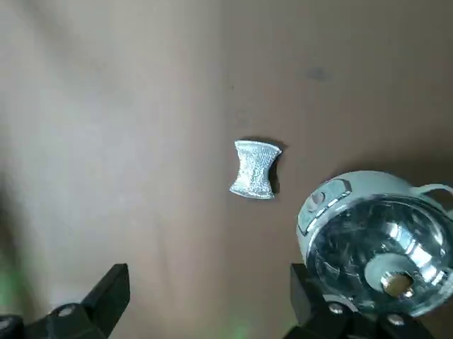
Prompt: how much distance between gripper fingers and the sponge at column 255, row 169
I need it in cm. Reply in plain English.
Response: It measures 40.4 centimeters.

